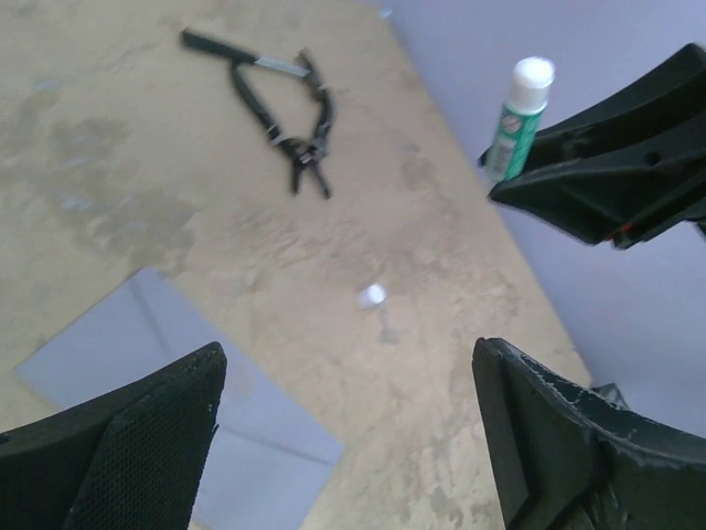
Q1. How far should you strafe to line up with the envelope?
A1. left: 0.075 m

Q2. How far left or right should I steer the arm to line up with the green-and-white glue stick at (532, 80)?
A2. right: 0.074 m

Q3. The green-and-white glue stick — how far ahead of the fingertips along the approach axis?
A3. about 0.117 m

Q4. What is the remaining forward travel for the fingers to reach the envelope?
A4. about 0.059 m

